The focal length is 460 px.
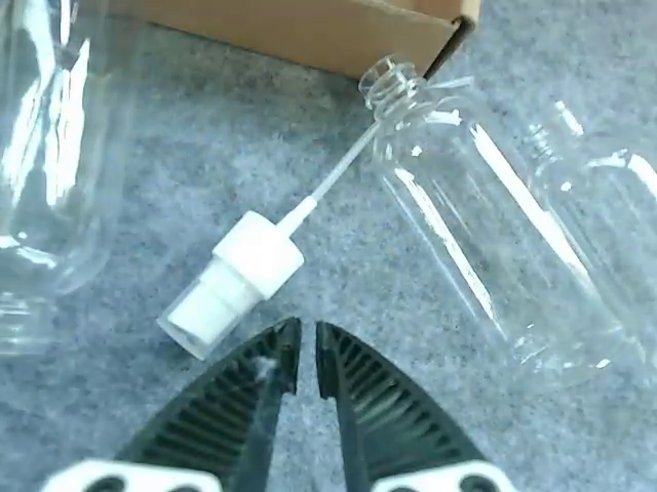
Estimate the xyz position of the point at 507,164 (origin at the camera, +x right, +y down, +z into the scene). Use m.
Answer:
(0.062, -0.031, 0.173)

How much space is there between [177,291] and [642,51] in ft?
0.726

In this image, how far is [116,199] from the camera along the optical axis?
0.137m

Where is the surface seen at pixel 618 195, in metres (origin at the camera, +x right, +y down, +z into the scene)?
(0.109, -0.020, 0.182)

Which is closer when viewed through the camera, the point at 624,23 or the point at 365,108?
the point at 365,108

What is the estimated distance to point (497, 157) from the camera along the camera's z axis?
17.3 centimetres

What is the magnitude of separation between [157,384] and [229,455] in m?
0.058

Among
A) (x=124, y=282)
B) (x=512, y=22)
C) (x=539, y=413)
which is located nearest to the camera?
(x=124, y=282)

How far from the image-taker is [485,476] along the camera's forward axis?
0.242 feet

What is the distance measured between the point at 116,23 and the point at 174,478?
0.141 metres

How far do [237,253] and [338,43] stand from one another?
0.251ft

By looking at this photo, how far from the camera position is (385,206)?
0.158 meters

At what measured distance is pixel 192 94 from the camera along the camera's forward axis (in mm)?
151

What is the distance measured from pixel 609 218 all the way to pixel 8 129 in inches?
8.10

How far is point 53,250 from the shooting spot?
130 millimetres

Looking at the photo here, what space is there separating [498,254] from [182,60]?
12.6 centimetres

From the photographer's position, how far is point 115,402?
0.410ft

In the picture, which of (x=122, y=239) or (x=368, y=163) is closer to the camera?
(x=122, y=239)

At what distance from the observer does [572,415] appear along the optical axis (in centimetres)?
15.7

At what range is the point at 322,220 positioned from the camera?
0.496 ft

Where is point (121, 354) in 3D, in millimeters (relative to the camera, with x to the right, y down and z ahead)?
(-60, 30, 128)

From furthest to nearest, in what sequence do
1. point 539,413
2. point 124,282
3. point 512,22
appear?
point 512,22
point 539,413
point 124,282

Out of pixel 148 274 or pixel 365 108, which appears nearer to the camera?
pixel 148 274
